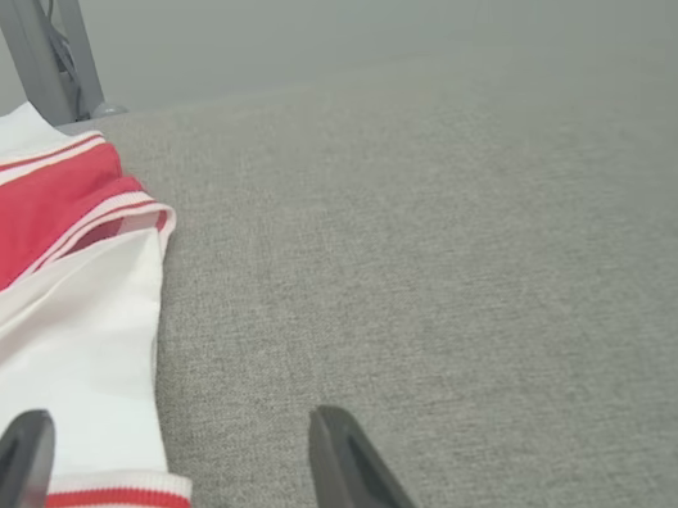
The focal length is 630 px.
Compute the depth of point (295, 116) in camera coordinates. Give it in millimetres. Close to 303 millimetres.
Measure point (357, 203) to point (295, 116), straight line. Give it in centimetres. Around 8.2 centimetres, point to point.
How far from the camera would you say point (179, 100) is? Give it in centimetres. Point (179, 100) sits about 61.1 centimetres away.
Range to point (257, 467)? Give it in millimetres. Somewhere near 148 millimetres.
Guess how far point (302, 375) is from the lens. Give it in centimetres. 17.2 centimetres or so.
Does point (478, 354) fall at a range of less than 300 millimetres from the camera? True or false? true
